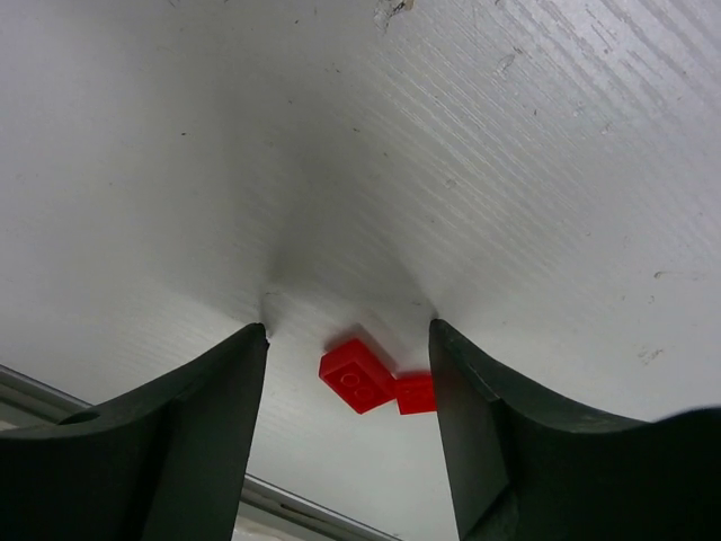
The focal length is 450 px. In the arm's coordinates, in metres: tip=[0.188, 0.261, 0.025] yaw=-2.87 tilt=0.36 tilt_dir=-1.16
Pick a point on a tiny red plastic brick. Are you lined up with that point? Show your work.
Tiny red plastic brick: pixel (352, 371)
Spot straight below the gripper: (347, 325)
Error right in the picture ≈ 0.002 m
Error up in the picture ≈ -0.013 m
Picture right, in the arm's axes = (cos(yaw), sin(yaw)) = (cos(-2.87), sin(-2.87)) = (-0.963, -0.268)
Picture up, in the arm's axes = (-sin(yaw), cos(yaw)) = (0.268, -0.963)
Move = error right · picture right + error up · picture up = 0.002 · (-0.963, -0.268) + (-0.013) · (0.268, -0.963) = (-0.005, 0.012) m
Target = tip + move = (0.188, 0.261) + (-0.005, 0.012) = (0.183, 0.273) m
Length of the move = √((-0.005)² + 0.012²) = 0.013 m
Lined up (within 0.02 m)? 0.013 < 0.02, so yes
